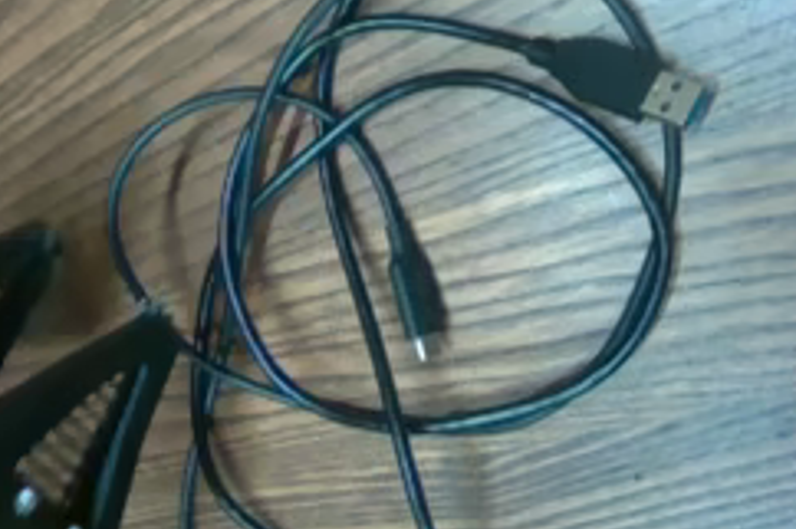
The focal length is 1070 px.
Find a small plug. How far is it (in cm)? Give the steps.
Location: (419, 294)
Opposite edges: (404, 246), (432, 357)
Apparent size = √((432 − 404)² + (357 − 246)²) = 114 px
Actual size ≈ 3.6 cm
Distance from the camera = focal length × actual size / apparent size = 1070 × 3.6 / 114 = 33.8 cm
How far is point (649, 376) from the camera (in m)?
0.291
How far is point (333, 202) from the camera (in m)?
0.325
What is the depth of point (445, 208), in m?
0.313
